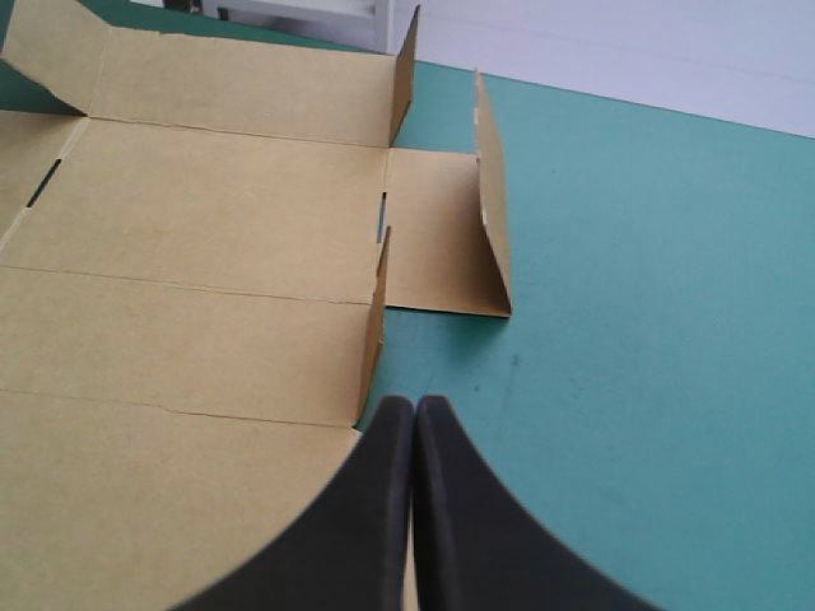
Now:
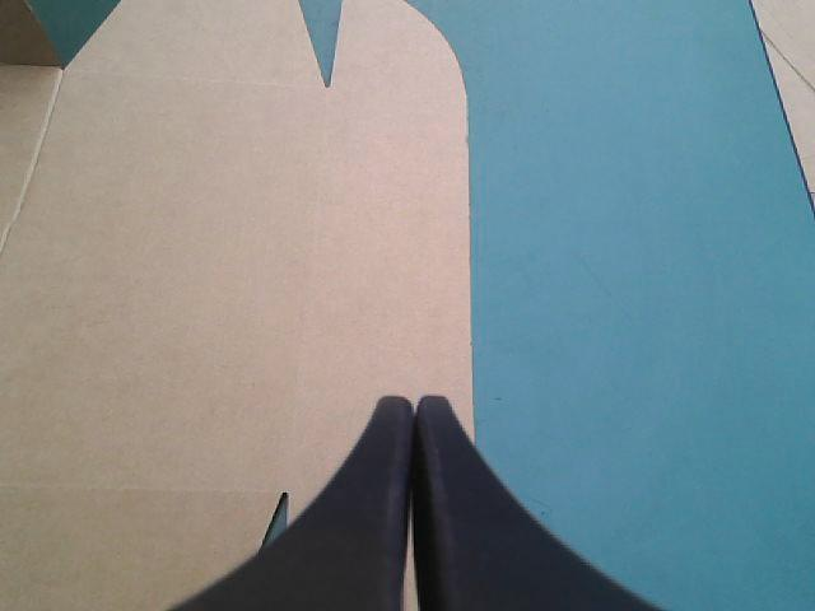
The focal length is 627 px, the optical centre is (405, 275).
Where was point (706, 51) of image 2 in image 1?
out of view
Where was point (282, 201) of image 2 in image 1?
hidden
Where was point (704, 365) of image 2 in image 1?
out of view
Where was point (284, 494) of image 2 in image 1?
out of view
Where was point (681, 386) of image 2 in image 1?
out of view
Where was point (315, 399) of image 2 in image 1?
out of view
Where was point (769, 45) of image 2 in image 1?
out of view
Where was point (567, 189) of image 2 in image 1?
[724, 503]
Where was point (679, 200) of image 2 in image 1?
out of view
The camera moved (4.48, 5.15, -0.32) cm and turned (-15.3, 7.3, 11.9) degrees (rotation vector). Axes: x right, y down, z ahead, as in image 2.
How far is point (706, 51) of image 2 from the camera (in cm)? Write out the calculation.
Same point in image 1: out of view, so can't triangulate
Depth by eye ~ 48.8 cm
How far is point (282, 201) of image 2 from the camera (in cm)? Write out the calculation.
Same point in image 1: hidden, so can't triangulate
Depth by eye ~ 40.7 cm
